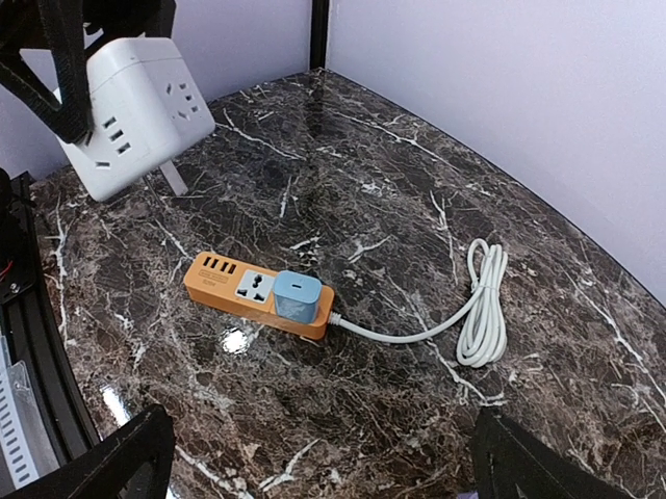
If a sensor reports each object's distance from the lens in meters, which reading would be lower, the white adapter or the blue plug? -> the white adapter
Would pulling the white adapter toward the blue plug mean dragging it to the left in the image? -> no
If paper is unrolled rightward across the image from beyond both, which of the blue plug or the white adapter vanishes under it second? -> the blue plug
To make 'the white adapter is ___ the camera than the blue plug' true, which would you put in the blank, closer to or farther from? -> closer to
